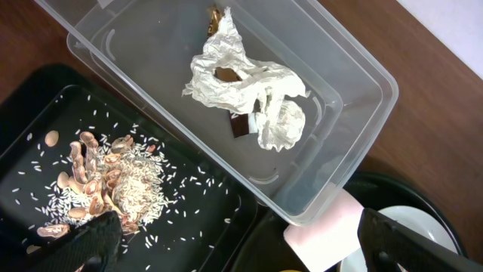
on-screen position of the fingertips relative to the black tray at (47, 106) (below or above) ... below
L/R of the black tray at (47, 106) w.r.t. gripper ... left
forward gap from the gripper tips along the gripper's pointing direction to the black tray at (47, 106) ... 19cm
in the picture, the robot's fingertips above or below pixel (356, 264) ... above
